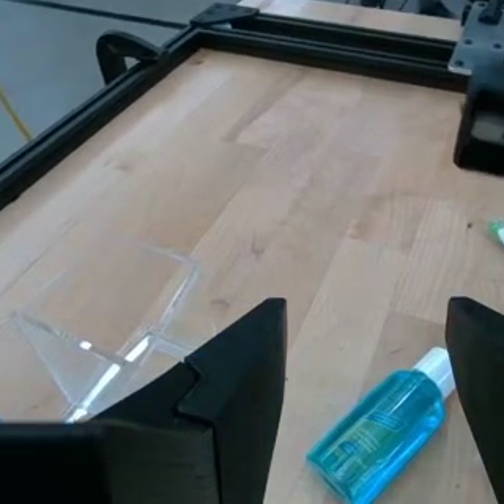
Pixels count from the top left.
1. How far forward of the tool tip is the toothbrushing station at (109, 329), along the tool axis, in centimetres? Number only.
16.7
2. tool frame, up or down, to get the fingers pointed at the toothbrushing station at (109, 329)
down
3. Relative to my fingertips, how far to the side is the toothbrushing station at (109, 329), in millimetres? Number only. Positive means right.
-135
